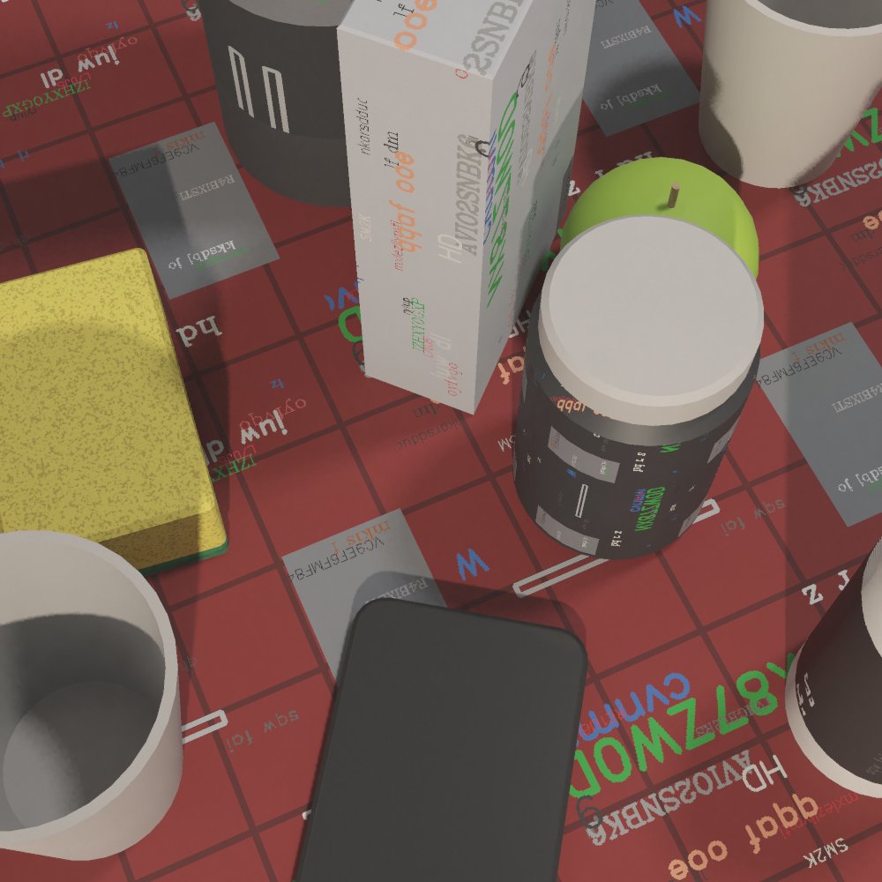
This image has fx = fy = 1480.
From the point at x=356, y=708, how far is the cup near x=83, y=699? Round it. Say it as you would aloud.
Eight centimetres
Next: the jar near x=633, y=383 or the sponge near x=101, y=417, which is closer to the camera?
The jar
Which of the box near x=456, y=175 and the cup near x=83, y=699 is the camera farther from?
The cup
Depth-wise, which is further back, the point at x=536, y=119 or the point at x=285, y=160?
The point at x=285, y=160
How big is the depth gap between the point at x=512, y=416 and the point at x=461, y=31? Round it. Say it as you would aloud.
Fifteen centimetres
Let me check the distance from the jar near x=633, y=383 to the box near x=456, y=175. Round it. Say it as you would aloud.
Seven centimetres
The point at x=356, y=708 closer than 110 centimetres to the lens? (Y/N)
Y
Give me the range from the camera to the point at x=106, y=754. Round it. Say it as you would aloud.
Forty-four centimetres
